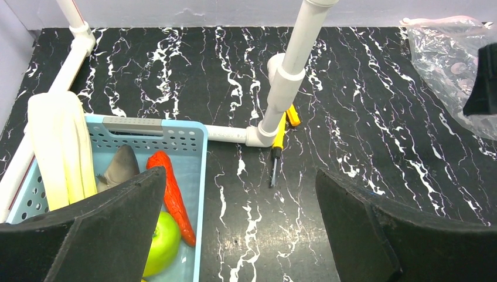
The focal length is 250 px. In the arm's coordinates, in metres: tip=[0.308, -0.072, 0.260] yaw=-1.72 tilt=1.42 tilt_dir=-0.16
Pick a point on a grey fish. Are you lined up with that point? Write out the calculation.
Grey fish: at (120, 167)
Where the gripper would land if lowered vertically: (224, 244)
Gap right in the image ≈ -0.151 m
Gap up in the image ≈ 0.091 m
Image right, in the arm's axes = (cos(yaw), sin(yaw)) = (cos(-1.72), sin(-1.72)) = (-0.149, -0.989)
Image up, in the arm's axes = (-sin(yaw), cos(yaw)) = (0.989, -0.149)
Move = gap right × image right + gap up × image up = -0.151 × (-0.149, -0.989) + 0.091 × (0.989, -0.149) = (0.112, 0.136) m
Goal = tip + move = (0.308, -0.072) + (0.112, 0.136) = (0.420, 0.064) m
Length of the move = √(0.112² + 0.136²) = 0.176 m
Lined up (within 0.02 m)? 0.176 ≥ 0.02, so no
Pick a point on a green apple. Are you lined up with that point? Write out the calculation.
Green apple: at (163, 241)
Where the gripper would land if lowered vertically: (224, 244)
Gap right in the image ≈ -0.072 m
Gap up in the image ≈ -0.009 m
Image right, in the arm's axes = (cos(yaw), sin(yaw)) = (cos(-1.72), sin(-1.72)) = (-0.149, -0.989)
Image up, in the arm's axes = (-sin(yaw), cos(yaw)) = (0.989, -0.149)
Move = gap right × image right + gap up × image up = -0.072 × (-0.149, -0.989) + (-0.009) × (0.989, -0.149) = (0.002, 0.073) m
Goal = tip + move = (0.308, -0.072) + (0.002, 0.073) = (0.310, 0.001) m
Length of the move = √(0.002² + 0.073²) = 0.073 m
Lined up (within 0.02 m)? 0.073 ≥ 0.02, so no
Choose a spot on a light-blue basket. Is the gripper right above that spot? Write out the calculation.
Light-blue basket: at (155, 125)
Where the gripper would land if lowered vertically: (224, 244)
Gap right in the image ≈ -0.104 m
Gap up in the image ≈ 0.139 m
Image right, in the arm's axes = (cos(yaw), sin(yaw)) = (cos(-1.72), sin(-1.72)) = (-0.149, -0.989)
Image up, in the arm's axes = (-sin(yaw), cos(yaw)) = (0.989, -0.149)
Move = gap right × image right + gap up × image up = -0.104 × (-0.149, -0.989) + 0.139 × (0.989, -0.149) = (0.153, 0.082) m
Goal = tip + move = (0.308, -0.072) + (0.153, 0.082) = (0.461, 0.010) m
Length of the move = √(0.153² + 0.082²) = 0.174 m
Lined up (within 0.02 m)? 0.174 ≥ 0.02, so no
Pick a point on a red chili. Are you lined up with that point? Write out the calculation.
Red chili: at (173, 197)
Where the gripper would land if lowered vertically: (224, 244)
Gap right in the image ≈ -0.075 m
Gap up in the image ≈ 0.056 m
Image right, in the arm's axes = (cos(yaw), sin(yaw)) = (cos(-1.72), sin(-1.72)) = (-0.149, -0.989)
Image up, in the arm's axes = (-sin(yaw), cos(yaw)) = (0.989, -0.149)
Move = gap right × image right + gap up × image up = -0.075 × (-0.149, -0.989) + 0.056 × (0.989, -0.149) = (0.067, 0.066) m
Goal = tip + move = (0.308, -0.072) + (0.067, 0.066) = (0.375, -0.006) m
Length of the move = √(0.067² + 0.066²) = 0.094 m
Lined up (within 0.02 m)? 0.094 ≥ 0.02, so no
